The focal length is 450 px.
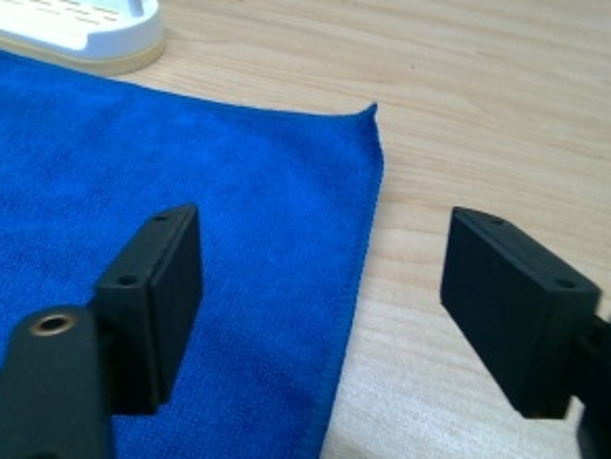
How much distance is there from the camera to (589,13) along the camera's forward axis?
1.154 ft

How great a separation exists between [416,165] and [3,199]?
186 millimetres

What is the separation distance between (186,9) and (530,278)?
0.321 meters

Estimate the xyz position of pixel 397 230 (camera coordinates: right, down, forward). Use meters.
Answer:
(0.038, 0.000, 0.193)

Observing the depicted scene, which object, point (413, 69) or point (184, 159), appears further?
point (413, 69)

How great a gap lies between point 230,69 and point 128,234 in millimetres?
136

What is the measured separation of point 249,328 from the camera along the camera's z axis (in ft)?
0.500

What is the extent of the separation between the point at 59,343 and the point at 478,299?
0.073 meters

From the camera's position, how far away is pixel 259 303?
160mm

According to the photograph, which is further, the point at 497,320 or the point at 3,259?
the point at 3,259

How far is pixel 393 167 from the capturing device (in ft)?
0.718

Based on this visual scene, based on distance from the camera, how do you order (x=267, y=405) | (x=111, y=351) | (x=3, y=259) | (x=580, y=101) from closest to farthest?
1. (x=111, y=351)
2. (x=267, y=405)
3. (x=3, y=259)
4. (x=580, y=101)

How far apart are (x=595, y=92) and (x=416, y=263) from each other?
185mm

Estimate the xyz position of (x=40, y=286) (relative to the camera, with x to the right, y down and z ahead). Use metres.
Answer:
(-0.095, 0.021, 0.159)

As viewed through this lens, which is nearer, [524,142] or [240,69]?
[524,142]

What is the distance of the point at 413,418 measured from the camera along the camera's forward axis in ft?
0.465

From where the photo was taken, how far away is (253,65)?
27.4 centimetres

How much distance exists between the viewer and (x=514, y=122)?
0.250 m

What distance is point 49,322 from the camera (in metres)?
0.066

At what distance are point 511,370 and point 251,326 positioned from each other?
9.1 centimetres

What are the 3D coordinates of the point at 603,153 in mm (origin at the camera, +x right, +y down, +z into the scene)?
(152, -39, 237)

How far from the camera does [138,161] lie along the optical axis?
0.205 metres

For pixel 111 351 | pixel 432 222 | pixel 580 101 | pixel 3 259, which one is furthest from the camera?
pixel 580 101
